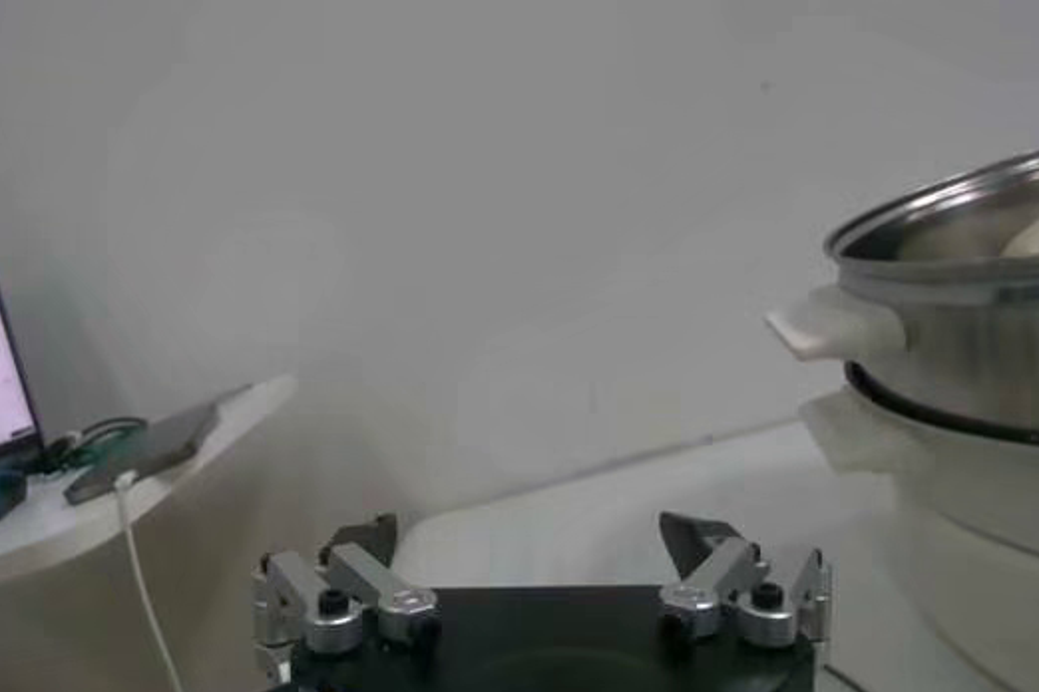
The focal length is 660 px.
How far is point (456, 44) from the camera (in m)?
0.616
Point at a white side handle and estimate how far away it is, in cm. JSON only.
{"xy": [832, 327], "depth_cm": 30.4}
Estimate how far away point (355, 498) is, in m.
0.768
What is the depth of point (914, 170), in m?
0.592
